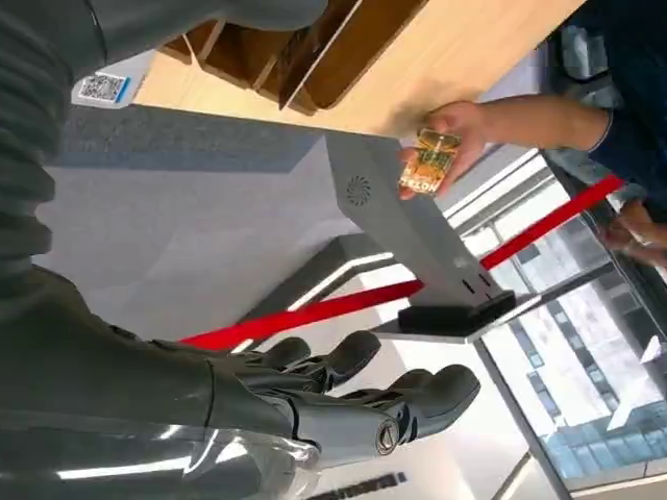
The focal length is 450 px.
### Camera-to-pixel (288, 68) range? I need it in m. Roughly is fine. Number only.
0.2

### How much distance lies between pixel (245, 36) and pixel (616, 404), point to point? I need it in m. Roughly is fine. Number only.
4.3

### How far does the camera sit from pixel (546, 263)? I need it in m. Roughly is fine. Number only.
3.7

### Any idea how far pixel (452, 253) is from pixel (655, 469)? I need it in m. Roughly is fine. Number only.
3.8

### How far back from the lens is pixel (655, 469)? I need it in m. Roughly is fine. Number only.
3.6

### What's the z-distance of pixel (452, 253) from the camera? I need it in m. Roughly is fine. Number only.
1.3

